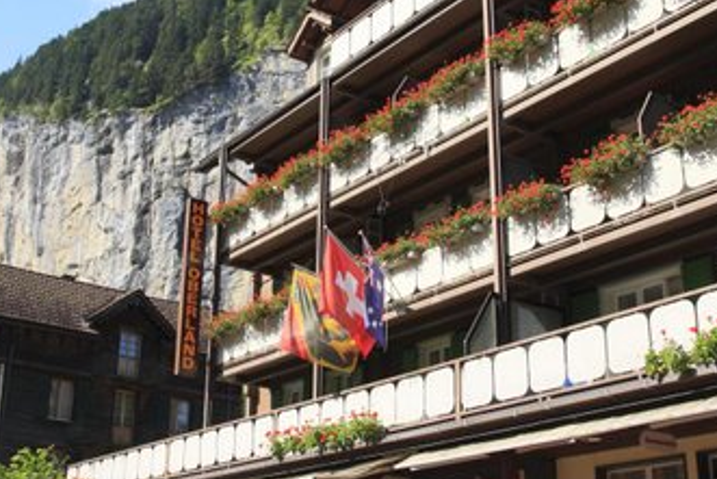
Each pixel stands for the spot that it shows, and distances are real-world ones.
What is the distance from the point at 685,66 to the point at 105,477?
64.4ft

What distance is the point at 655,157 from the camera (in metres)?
20.9

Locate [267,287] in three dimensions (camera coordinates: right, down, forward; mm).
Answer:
(-2730, 1409, 34934)

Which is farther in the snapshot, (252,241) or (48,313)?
(48,313)

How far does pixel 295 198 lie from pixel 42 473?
12.4 m

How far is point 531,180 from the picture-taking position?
25019 millimetres

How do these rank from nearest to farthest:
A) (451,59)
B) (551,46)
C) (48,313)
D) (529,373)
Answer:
1. (529,373)
2. (551,46)
3. (451,59)
4. (48,313)

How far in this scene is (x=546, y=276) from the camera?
928 inches

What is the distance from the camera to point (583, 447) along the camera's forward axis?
1963 cm

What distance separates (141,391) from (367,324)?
2970cm

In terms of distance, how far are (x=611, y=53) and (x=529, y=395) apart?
7.00m

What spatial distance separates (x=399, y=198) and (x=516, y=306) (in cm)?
667

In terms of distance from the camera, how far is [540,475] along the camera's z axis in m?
21.7

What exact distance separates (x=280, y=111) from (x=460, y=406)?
1430 centimetres

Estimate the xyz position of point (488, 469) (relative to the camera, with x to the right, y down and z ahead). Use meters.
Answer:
(2.47, 4.36, 22.76)

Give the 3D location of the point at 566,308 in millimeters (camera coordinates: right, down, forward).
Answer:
(4226, 1391, 24079)

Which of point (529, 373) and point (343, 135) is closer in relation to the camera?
point (529, 373)

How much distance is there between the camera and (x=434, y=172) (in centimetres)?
2796

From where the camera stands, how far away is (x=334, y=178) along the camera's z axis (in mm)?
30044

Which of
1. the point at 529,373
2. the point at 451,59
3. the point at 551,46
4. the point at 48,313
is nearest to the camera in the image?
the point at 529,373

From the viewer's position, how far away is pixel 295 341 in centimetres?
2532

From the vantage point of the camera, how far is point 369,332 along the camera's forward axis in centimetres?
2369
